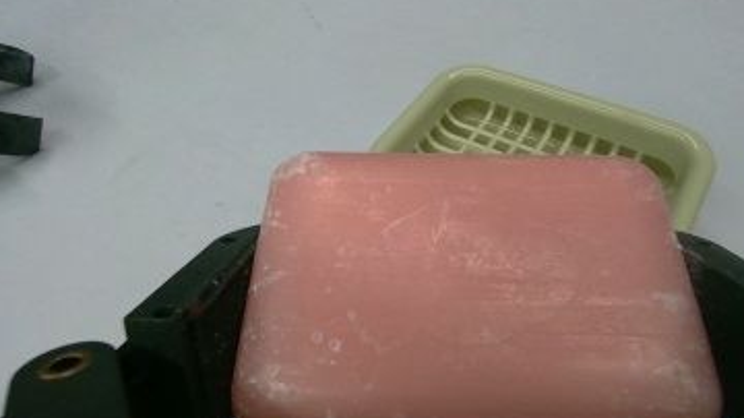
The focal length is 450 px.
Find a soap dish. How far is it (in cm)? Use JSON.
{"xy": [484, 110], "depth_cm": 21.6}
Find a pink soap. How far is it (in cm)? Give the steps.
Pixel: (472, 313)
Opposite edges: (249, 299), (696, 302)
Size in pixels = sqrt((696 - 249)^2 + (302 - 299)^2) = 447 px
Actual size: about 7.0 cm
Depth = focal length * actual size / size in pixels = 450 * 7.0 / 447 = 7.0 cm
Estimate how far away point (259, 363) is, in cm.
6.4
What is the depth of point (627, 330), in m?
0.07
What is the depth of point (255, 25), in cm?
31.2
